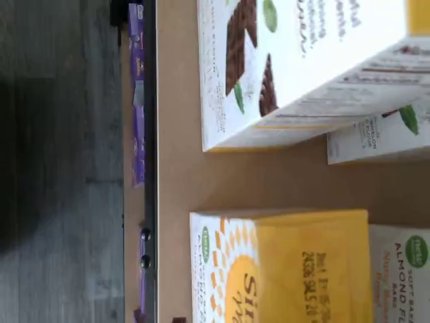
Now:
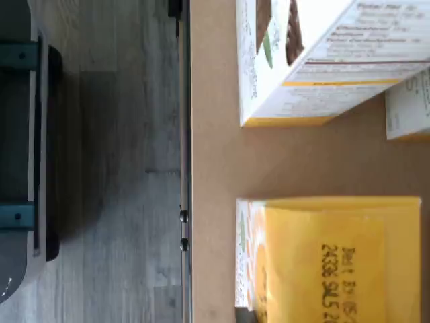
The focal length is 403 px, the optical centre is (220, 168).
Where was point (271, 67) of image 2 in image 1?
[243, 113]
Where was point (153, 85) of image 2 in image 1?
[94, 94]
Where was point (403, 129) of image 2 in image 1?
[343, 157]
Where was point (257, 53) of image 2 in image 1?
[227, 96]
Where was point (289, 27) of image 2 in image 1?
[263, 87]
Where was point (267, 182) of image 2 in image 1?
[227, 202]
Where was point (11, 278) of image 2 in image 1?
out of view
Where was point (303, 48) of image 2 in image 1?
[277, 107]
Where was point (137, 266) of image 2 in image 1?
[76, 280]
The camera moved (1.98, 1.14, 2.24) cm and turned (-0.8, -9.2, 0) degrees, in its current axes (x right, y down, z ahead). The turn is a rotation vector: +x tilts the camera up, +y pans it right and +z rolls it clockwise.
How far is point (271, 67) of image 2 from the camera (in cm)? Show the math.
Same point in image 1: (243, 113)
Lens distortion: small
Without the rotation = (243, 113) rotated by (0.8, 9.2, 0) degrees = (309, 106)
Parallax in y = 106 - 67 = 39 px
Pixels from centre = 106 - 168 = -62 px
Depth = (focal length * move down - pixels from centre * move ahead) / parallax = (403 * 1.14 - (-62) * 2.24) / 39 = (459.42 - (-138.88)) / 39 = 598.3 / 39 = 15.3 cm
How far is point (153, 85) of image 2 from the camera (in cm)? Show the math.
Same point in image 1: (94, 94)
Lens distortion: small
Without the rotation = (94, 94) rotated by (0.8, 9.2, 0) degrees = (162, 91)
Parallax in x = 162 - 153 = 9 px, too small to triangulate
Depth by eye: about 98.5 cm
